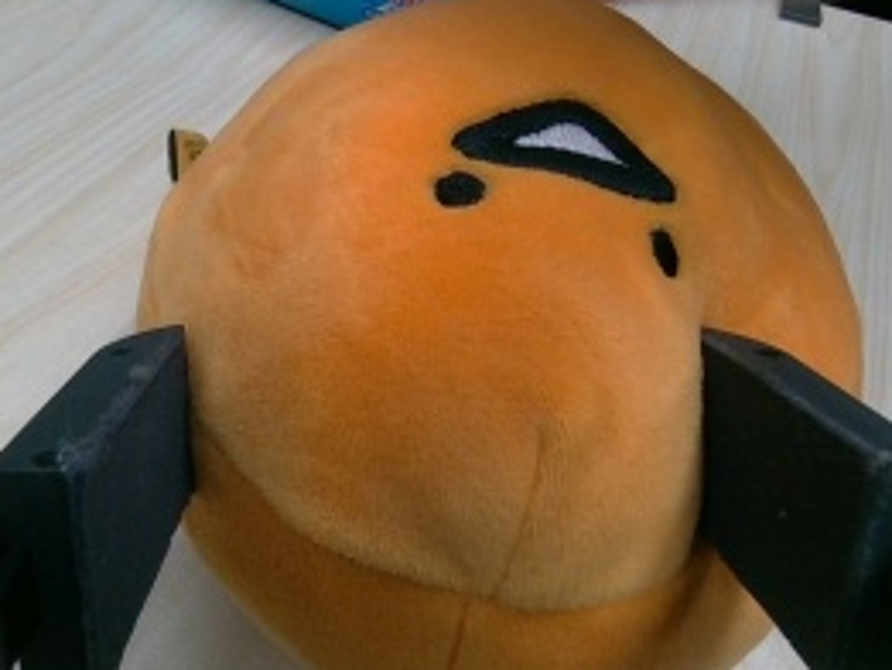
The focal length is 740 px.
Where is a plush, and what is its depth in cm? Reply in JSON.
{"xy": [490, 199], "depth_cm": 8.0}
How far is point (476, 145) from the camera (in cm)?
8.4
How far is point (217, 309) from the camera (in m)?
0.086
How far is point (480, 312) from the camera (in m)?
0.075
